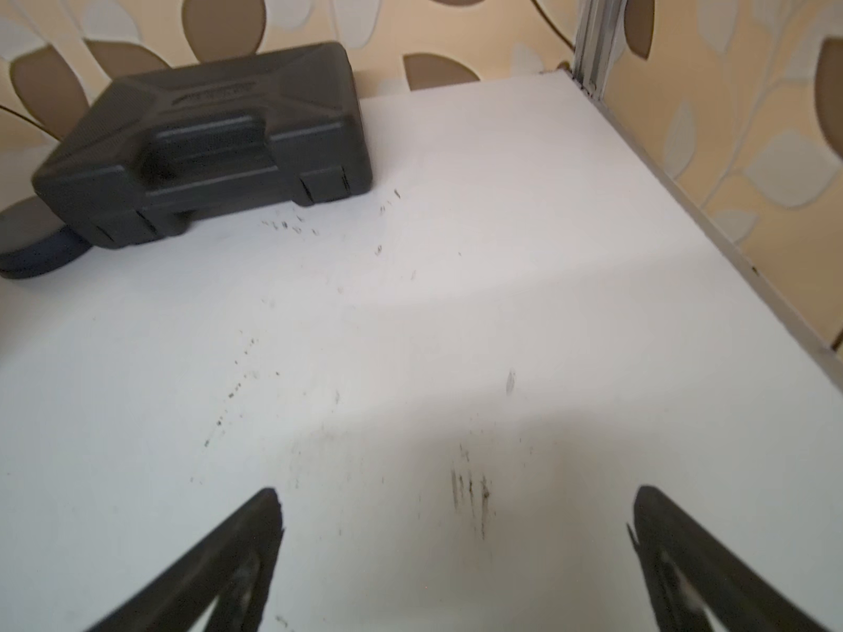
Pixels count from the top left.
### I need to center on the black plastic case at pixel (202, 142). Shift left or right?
left

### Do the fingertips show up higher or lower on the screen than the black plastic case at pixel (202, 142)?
lower

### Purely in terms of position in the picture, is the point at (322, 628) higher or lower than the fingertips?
lower

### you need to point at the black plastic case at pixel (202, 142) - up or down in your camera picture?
up

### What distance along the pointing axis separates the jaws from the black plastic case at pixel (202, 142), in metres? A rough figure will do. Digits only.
0.26

